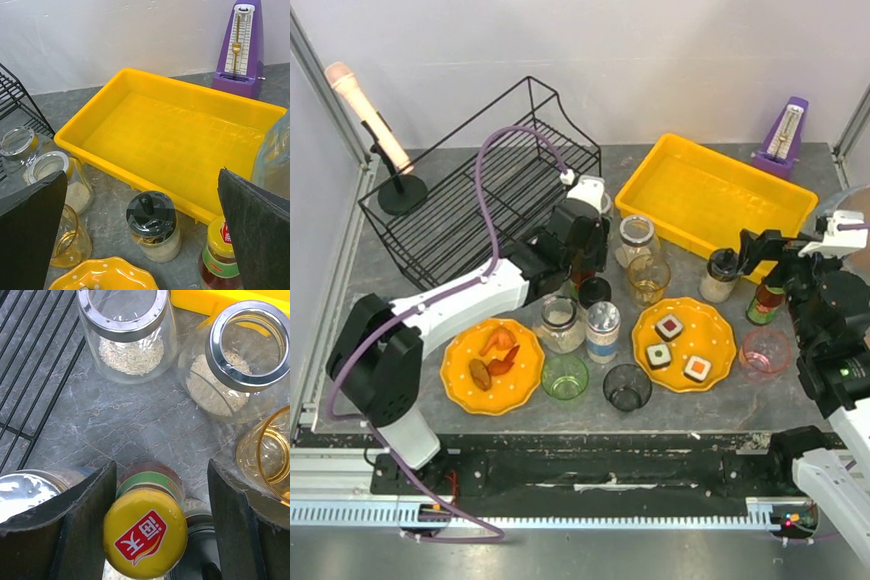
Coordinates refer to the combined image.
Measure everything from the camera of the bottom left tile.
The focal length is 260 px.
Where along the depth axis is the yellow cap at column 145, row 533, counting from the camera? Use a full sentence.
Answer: The camera sees the yellow cap at column 145, row 533 at a depth of 94 mm.
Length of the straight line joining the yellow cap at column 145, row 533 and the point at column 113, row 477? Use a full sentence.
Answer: Between the yellow cap at column 145, row 533 and the point at column 113, row 477, the distance is 46 mm.
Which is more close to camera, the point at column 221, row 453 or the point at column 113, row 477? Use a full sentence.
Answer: Of the point at column 221, row 453 and the point at column 113, row 477, nearest the camera position is the point at column 113, row 477.
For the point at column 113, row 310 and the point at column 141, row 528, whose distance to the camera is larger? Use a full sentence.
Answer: As for the point at column 113, row 310 and the point at column 141, row 528, the farther away is the point at column 113, row 310.
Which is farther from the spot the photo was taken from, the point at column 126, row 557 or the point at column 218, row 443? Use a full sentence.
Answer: Of the point at column 126, row 557 and the point at column 218, row 443, the camera is farther from the point at column 218, row 443.
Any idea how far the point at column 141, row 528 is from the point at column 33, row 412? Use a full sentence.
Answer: Measured in 3D, the distance from the point at column 141, row 528 to the point at column 33, row 412 is 240 mm.
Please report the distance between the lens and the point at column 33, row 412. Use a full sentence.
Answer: The distance from the camera to the point at column 33, row 412 is 294 mm.
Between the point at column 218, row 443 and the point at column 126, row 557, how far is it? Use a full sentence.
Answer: The distance from the point at column 126, row 557 to the point at column 218, row 443 is 214 mm.
